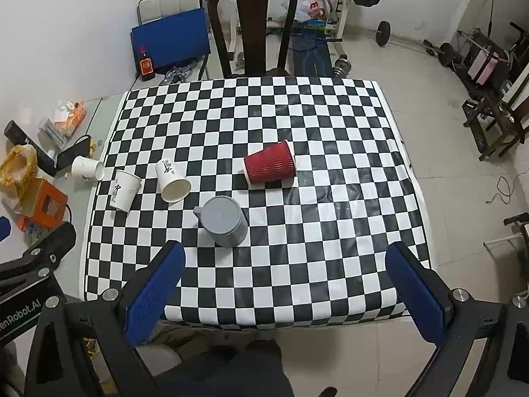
Check this for me: is the red ribbed cup wider than 10 cm? Return a boolean.
Answer:
False
Given the location of the grey mug seen at (x=223, y=221), what camera-frame translation (left/right, up/down, forward/back) would bring the red ribbed cup seen at (x=269, y=164) to it?
Answer:
Left by 7.6 cm, down by 10.4 cm, back by 9.6 cm.
